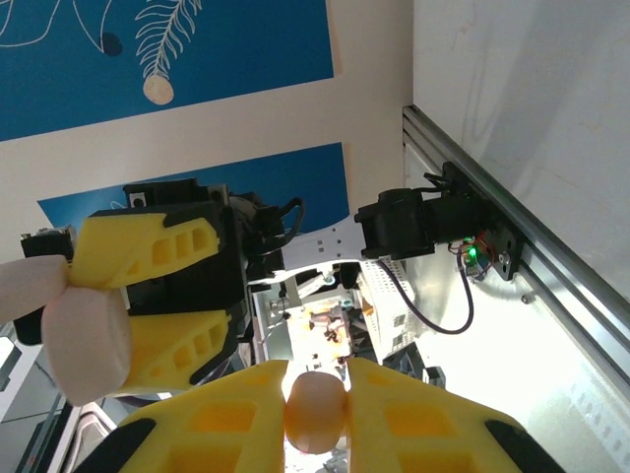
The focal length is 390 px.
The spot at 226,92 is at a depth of 0.679 metres.
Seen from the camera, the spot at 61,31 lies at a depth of 0.599 metres.
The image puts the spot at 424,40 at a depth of 0.574 metres.
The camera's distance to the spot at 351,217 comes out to 0.493 metres.
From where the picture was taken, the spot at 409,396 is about 0.071 metres away.
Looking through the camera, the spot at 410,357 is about 1.025 metres away.
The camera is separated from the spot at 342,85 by 0.695 metres.
